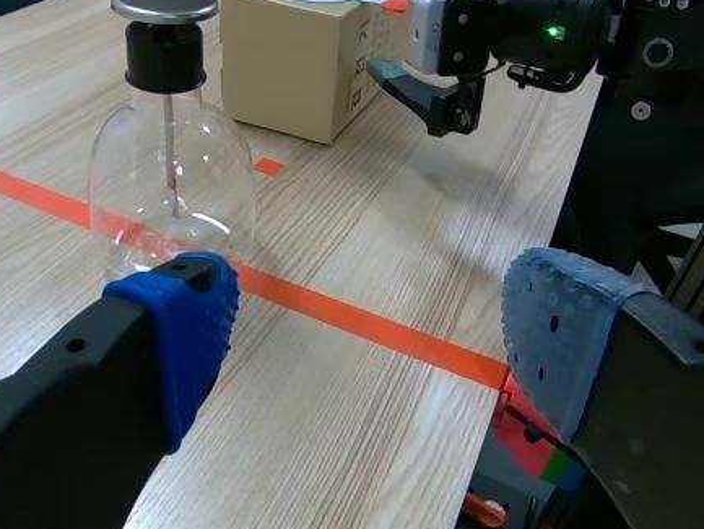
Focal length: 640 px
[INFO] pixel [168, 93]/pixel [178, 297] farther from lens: pixel [168, 93]
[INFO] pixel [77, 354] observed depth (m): 0.091
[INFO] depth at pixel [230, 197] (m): 0.350
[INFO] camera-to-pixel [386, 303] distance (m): 0.373
